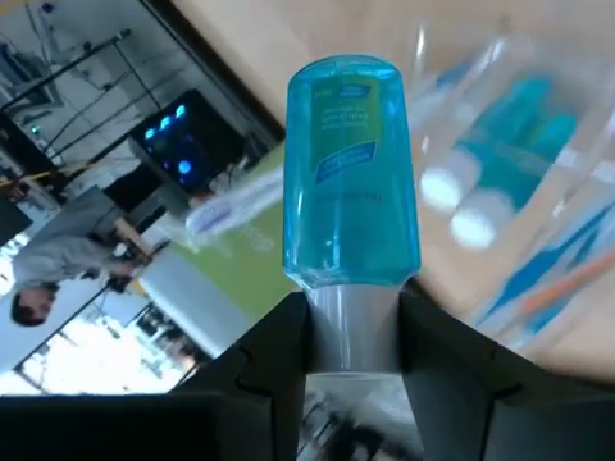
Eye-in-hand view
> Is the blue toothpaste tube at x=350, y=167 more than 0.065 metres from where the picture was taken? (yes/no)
Yes
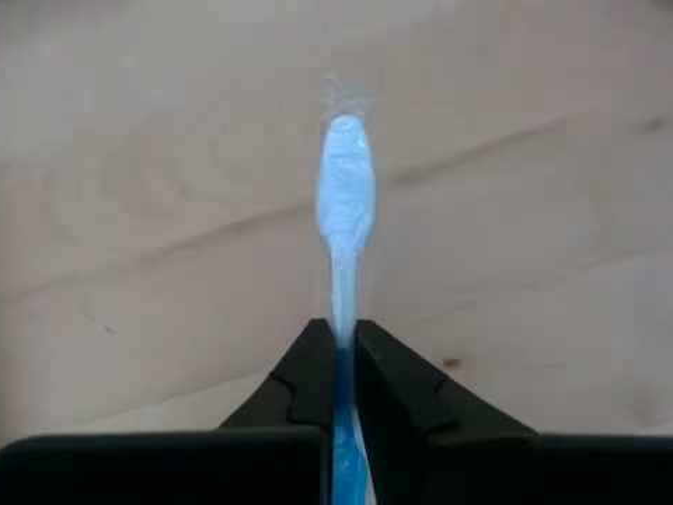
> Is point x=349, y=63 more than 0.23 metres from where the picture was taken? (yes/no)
No
